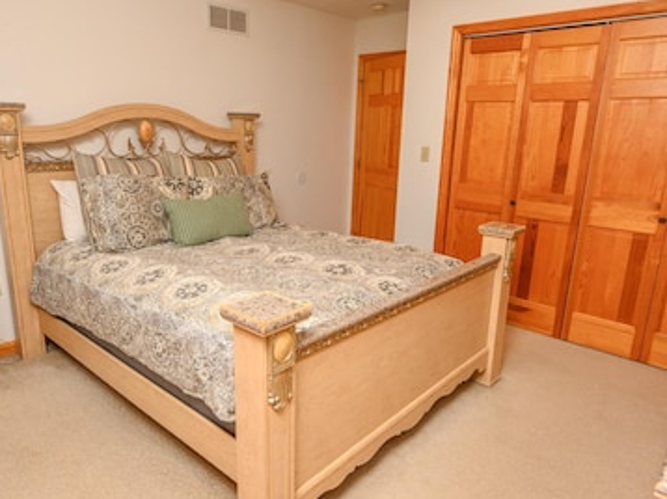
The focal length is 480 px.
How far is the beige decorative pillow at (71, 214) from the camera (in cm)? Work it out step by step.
Edges: (63, 180), (77, 241)
Actual size ≈ 36.3 cm
Apparent size = sqrt((77 - 63)^2 + (241 - 180)^2) = 63 px
Distance from the camera = focal length * actual size / apparent size = 480 * 36.3 / 63 = 276.6 cm
